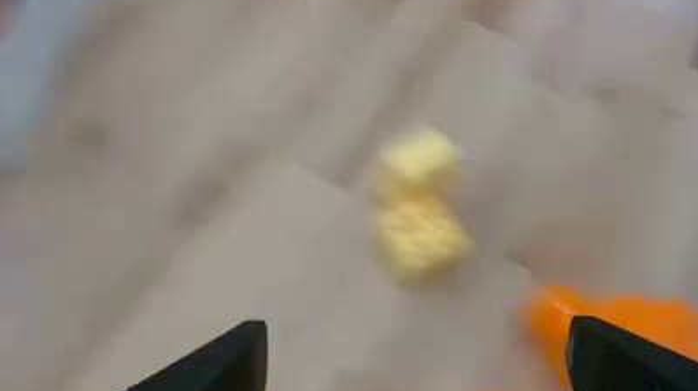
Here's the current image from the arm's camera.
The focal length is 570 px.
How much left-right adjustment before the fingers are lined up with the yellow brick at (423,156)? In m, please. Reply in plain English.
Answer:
Measured left/right from the fingertips, the yellow brick at (423,156) sits 0.016 m right.
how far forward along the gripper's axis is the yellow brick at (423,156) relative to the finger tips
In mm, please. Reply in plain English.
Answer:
The forward distance from the fingertips along the approach axis to the yellow brick at (423,156) is 176 mm.
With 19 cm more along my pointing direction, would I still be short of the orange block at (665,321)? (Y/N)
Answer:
N.
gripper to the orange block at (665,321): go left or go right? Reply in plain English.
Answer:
Relative to my fingers, the orange block at (665,321) is on my right.
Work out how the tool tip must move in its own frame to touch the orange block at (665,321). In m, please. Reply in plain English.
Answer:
Measured from the fingertips in the gripper's own frame, the orange block at (665,321) lies 0.119 m right, 0.061 m down and 0.123 m forward.
